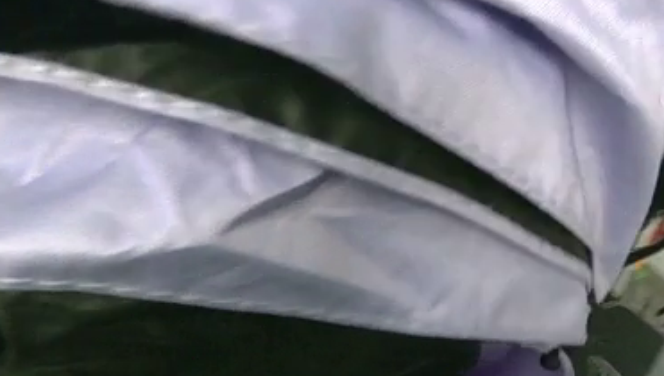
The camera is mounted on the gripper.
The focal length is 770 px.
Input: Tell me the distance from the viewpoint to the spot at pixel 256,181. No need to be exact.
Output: About 9 centimetres from the camera.
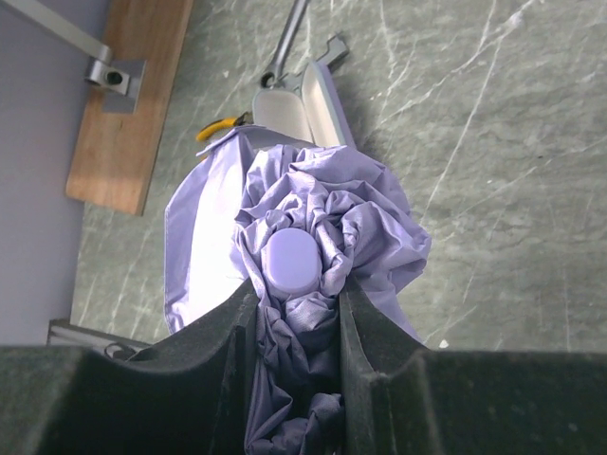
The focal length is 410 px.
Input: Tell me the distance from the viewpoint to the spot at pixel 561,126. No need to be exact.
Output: About 40 centimetres from the camera.
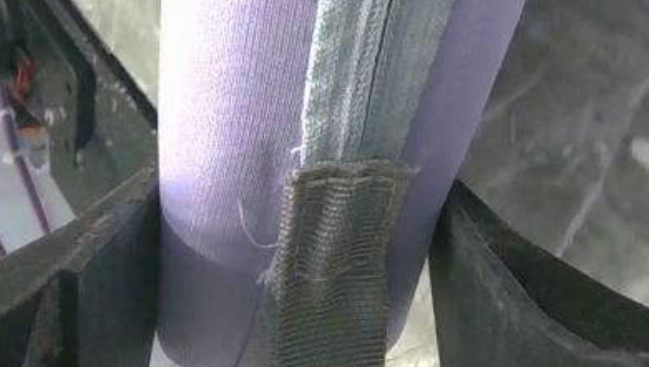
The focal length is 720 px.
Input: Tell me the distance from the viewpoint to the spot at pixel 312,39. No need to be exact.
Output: About 10 centimetres from the camera.
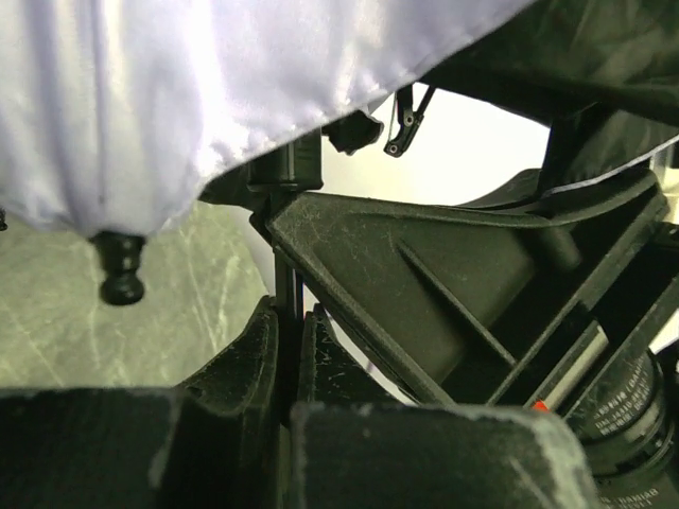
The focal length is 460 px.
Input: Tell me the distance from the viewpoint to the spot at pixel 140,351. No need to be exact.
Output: About 41 centimetres from the camera.
